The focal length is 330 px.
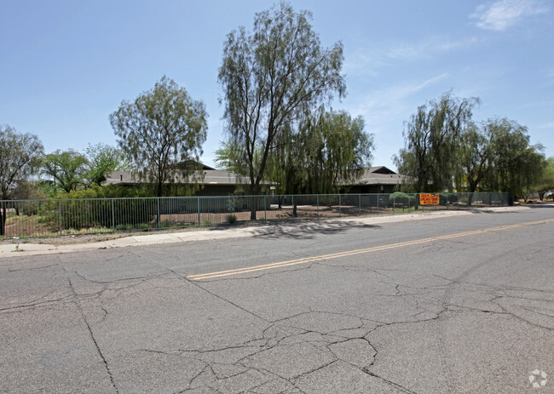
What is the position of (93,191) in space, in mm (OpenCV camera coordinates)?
(-10717, -298, 19484)

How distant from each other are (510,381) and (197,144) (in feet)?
76.7

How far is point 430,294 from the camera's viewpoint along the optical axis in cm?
557

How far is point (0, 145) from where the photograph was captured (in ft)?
75.6

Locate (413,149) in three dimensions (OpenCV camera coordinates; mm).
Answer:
(14965, -5221, 36531)

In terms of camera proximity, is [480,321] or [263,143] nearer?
[480,321]

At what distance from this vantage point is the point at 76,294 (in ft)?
18.6

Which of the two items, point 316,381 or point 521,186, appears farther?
point 521,186

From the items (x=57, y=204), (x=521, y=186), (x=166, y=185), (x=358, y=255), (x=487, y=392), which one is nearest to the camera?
(x=487, y=392)

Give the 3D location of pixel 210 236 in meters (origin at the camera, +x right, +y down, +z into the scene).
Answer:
(-2.85, 1.71, 14.24)

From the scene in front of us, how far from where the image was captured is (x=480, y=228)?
16172 mm

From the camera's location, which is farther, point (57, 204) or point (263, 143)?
point (263, 143)

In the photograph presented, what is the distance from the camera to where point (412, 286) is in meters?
6.02

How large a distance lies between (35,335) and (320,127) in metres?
26.9

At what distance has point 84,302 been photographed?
17.1 feet

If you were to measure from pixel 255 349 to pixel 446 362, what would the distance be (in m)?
1.94

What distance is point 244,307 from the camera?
16.1ft

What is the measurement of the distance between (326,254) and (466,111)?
34.0 meters

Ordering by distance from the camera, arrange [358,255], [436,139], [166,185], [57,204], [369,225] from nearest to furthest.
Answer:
[358,255] → [57,204] → [369,225] → [166,185] → [436,139]

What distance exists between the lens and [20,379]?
9.96 ft

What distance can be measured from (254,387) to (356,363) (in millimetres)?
1065

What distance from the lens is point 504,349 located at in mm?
3625

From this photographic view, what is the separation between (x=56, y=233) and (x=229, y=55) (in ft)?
48.3
